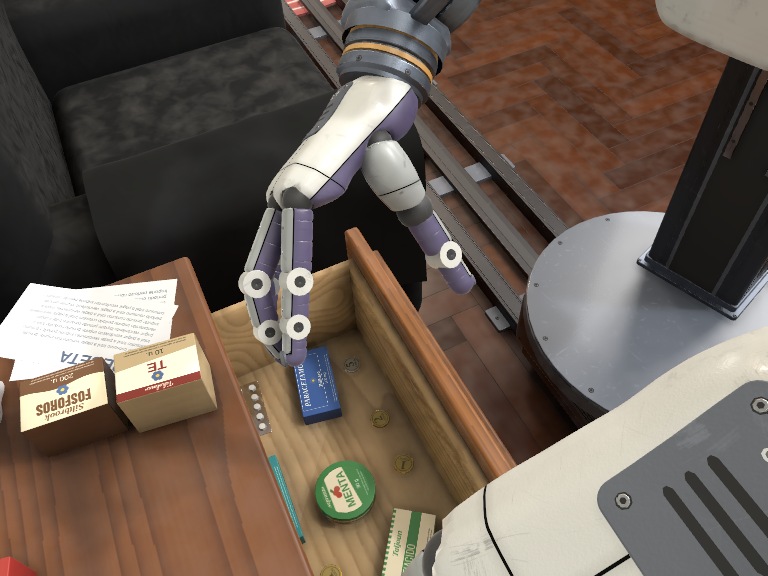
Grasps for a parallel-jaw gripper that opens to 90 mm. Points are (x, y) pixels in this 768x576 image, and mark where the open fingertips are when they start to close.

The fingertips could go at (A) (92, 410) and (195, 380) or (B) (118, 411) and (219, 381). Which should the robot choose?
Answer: B

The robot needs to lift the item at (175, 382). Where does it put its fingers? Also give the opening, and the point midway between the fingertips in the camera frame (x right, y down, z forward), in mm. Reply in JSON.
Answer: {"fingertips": [[117, 410], [219, 378]], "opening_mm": 90, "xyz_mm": [-188, 93, 569]}

